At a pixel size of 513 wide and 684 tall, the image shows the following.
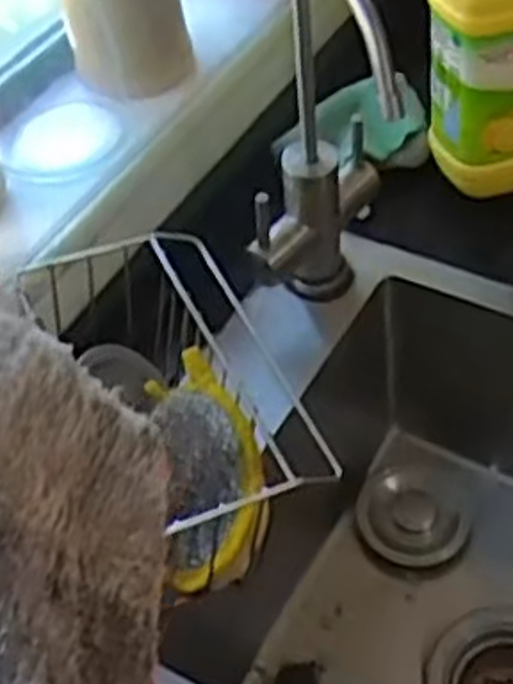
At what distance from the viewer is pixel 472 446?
2.690 feet

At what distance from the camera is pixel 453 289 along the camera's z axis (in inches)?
28.43

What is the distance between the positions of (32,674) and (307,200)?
0.453m

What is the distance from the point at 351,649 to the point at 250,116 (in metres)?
0.387

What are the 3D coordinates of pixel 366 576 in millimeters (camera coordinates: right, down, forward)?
(79, 167, 782)

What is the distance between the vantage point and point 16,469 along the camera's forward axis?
0.895 ft

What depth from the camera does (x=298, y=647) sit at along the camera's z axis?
771 millimetres

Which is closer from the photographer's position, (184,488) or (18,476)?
(18,476)

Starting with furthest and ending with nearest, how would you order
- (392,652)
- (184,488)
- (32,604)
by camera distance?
1. (392,652)
2. (184,488)
3. (32,604)

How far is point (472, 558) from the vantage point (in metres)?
0.785

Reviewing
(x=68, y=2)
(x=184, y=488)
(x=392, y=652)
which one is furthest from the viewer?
(x=392, y=652)

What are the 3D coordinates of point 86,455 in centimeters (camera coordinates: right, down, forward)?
(-4.6, 3.0, 29.2)

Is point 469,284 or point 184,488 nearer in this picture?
point 184,488

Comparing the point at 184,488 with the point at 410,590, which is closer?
the point at 184,488

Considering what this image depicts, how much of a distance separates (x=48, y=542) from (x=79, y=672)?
3.3cm

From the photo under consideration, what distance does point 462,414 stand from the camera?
79.7cm

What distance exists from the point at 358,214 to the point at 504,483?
23.9 centimetres

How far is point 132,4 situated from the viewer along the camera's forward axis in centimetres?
70.1

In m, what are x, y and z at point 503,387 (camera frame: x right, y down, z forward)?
(0.174, 0.031, 0.754)

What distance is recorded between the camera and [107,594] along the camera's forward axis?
290mm

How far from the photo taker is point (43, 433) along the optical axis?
0.283 meters

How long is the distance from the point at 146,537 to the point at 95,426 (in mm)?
34

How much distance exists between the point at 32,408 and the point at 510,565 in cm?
57.3
